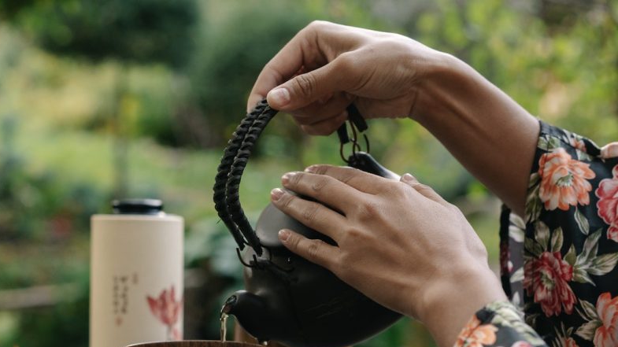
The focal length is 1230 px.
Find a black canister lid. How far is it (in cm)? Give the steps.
Position in the image: (136, 206)
Edge pixels: (112, 206), (160, 207)
Span in pixels = √((160 - 112)² + (207 - 206)²) = 48 px
True span ≈ 4.7 cm
Depth = focal length × true span / span in pixels = 1230 × 4.7 / 48 = 120.4 cm
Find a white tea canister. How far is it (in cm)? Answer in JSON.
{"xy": [132, 286], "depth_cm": 116.4}
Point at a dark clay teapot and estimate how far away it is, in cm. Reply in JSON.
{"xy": [284, 274], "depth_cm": 89.1}
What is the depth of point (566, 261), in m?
1.00
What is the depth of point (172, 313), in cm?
118.0
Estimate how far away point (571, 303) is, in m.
1.00
